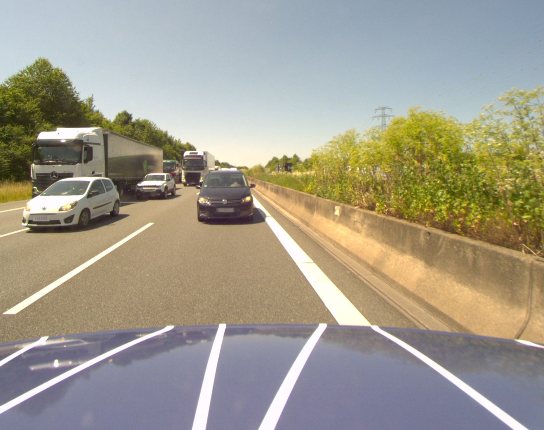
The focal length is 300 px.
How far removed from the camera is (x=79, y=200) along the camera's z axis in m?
7.77

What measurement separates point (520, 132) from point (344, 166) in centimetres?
430

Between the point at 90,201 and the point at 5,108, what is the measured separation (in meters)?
24.3

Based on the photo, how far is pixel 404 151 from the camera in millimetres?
5031

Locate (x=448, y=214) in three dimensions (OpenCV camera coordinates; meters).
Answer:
(2.06, -0.04, 4.02)

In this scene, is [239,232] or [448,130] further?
[239,232]

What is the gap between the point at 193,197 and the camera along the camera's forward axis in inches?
734

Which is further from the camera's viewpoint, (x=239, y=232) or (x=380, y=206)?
(x=239, y=232)

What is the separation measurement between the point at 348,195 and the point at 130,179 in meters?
16.2

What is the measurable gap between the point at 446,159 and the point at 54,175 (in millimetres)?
14258

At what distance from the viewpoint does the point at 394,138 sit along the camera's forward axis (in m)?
5.20

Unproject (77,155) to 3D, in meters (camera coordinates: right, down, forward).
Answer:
(-10.19, -3.02, 13.82)

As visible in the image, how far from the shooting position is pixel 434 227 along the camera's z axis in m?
3.80

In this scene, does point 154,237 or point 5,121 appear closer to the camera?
point 154,237

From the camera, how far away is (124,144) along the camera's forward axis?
670 inches

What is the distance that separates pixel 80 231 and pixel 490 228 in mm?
8676

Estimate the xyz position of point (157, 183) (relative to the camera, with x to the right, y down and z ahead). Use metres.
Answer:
(-6.79, -1.83, 16.54)

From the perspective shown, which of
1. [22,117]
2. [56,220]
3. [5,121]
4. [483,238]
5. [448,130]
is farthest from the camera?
[22,117]

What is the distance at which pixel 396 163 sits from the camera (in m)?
5.41

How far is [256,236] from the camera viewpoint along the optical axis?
7750 millimetres

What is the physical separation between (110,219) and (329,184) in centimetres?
774

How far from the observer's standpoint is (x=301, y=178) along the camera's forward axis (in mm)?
12065

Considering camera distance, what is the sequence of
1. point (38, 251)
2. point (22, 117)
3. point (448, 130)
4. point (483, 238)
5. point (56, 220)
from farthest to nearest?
point (22, 117) > point (56, 220) > point (38, 251) > point (448, 130) > point (483, 238)
